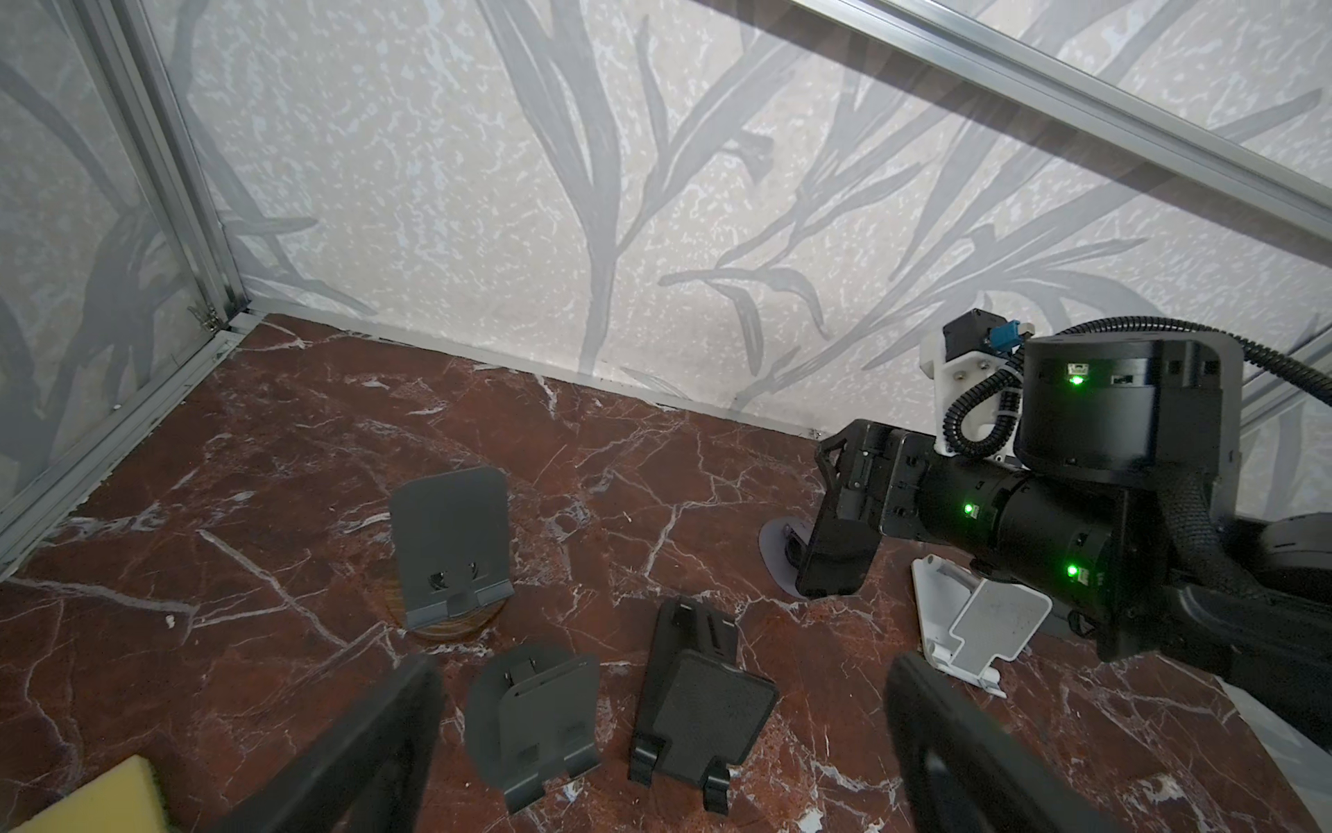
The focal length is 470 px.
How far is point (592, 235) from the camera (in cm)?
47.6
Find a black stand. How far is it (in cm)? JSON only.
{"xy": [705, 707], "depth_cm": 29.4}
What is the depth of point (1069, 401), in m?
0.21
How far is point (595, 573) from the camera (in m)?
0.41
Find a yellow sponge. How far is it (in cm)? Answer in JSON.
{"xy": [113, 805], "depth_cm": 23.4}
